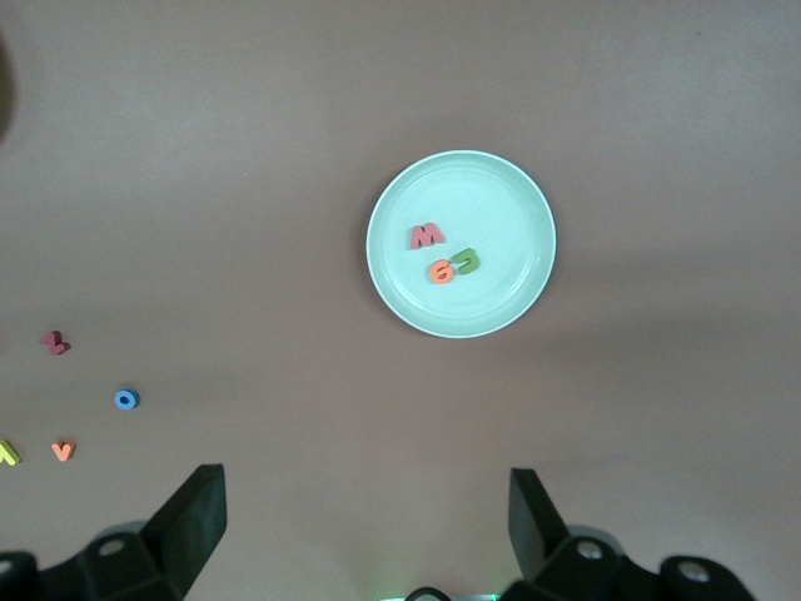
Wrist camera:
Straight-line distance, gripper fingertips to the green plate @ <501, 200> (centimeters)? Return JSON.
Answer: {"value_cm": 40.3}
